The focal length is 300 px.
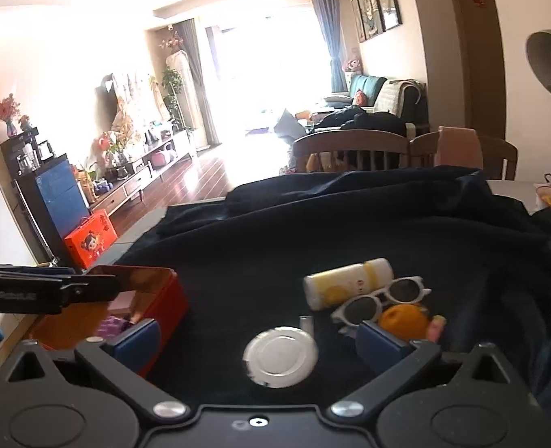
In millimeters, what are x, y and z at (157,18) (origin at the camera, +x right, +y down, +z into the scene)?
(-1731, -3220, 3608)

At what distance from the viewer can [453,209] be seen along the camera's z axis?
0.458 m

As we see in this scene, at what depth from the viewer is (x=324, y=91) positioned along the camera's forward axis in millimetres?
4532

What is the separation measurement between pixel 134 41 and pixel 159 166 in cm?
199.3

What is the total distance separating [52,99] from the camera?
2134 mm

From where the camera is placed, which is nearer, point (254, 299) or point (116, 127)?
point (254, 299)

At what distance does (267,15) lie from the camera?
160.35 inches

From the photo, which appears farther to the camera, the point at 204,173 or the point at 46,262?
the point at 204,173

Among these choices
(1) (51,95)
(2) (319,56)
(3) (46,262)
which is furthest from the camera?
(2) (319,56)

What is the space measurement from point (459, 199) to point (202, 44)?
5003mm

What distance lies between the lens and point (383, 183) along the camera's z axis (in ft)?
1.770

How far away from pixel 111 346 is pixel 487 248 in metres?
0.474

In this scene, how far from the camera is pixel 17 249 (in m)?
1.552

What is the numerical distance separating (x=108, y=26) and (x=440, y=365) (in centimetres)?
444.4

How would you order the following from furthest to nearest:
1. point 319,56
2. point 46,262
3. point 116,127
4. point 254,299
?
point 319,56 → point 116,127 → point 46,262 → point 254,299

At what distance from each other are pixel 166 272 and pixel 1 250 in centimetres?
195.1

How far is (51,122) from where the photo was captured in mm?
2151

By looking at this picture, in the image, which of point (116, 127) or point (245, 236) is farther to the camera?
point (116, 127)

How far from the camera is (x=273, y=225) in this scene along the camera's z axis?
51.8 cm

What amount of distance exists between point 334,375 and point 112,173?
3.354 meters

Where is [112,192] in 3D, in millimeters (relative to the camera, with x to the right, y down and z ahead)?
(-1587, -344, 2667)

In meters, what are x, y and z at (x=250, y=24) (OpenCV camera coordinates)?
(-0.353, -3.289, 4.166)

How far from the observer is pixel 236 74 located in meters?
4.538
